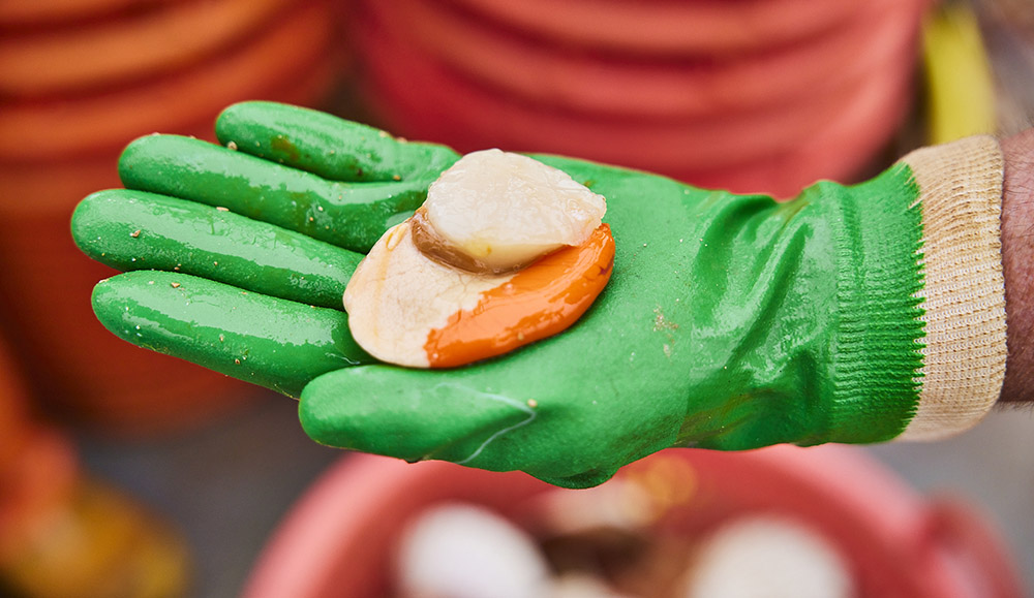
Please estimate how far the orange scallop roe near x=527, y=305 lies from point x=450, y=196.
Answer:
The actual distance between the orange scallop roe near x=527, y=305 and point x=450, y=196 is close to 4.0 centimeters.
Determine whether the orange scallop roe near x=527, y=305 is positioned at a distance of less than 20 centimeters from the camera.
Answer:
No
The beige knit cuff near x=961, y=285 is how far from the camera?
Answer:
The beige knit cuff near x=961, y=285 has a depth from the camera of 29.5 centimeters.
